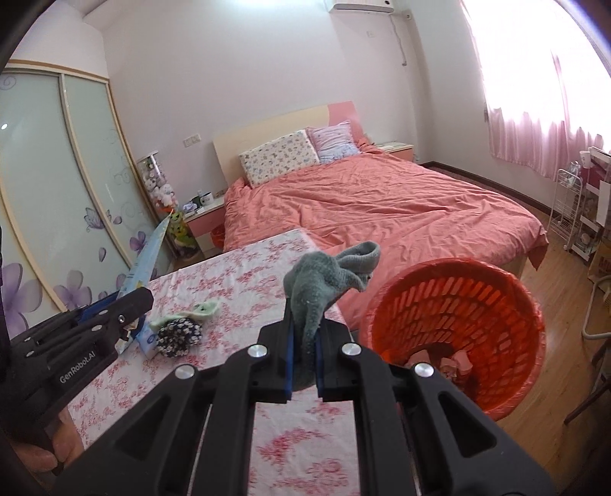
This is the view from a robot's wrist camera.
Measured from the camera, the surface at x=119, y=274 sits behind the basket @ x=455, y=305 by 97 cm.
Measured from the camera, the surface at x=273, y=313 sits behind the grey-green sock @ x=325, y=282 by 24 cm.
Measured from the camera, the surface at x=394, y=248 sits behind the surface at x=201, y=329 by 44 cm.
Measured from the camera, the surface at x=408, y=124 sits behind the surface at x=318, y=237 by 143 cm.
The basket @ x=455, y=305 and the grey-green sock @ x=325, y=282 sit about 40 cm from each other.
